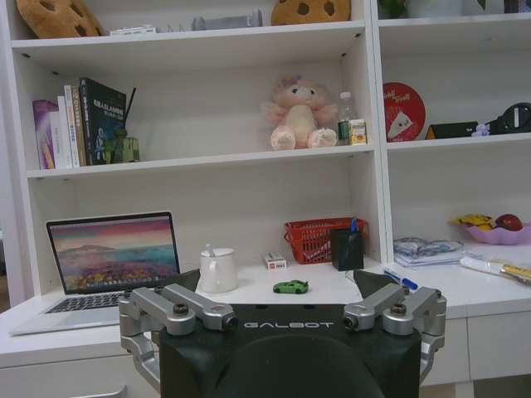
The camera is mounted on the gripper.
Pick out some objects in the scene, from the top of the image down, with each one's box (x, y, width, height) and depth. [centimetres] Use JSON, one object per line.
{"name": "pink plush toy", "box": [262, 78, 76, 72], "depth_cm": 103.3}
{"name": "black book", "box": [80, 78, 46, 87], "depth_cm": 100.2}
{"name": "red round fan", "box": [383, 82, 43, 60], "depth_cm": 109.4}
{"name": "plastic bottle", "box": [338, 91, 18, 54], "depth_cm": 102.6}
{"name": "silver laptop", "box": [10, 212, 170, 123], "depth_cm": 81.5}
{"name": "red plastic basket", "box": [285, 217, 83, 47], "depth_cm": 99.3}
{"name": "purple fruit bowl", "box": [464, 222, 67, 23], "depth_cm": 102.6}
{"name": "black pen holder", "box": [331, 229, 32, 42], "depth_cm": 89.7}
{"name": "white mug", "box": [198, 249, 40, 45], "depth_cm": 79.3}
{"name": "small white box", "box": [264, 252, 23, 17], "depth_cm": 100.0}
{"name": "green toy car", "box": [273, 280, 36, 14], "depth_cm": 74.7}

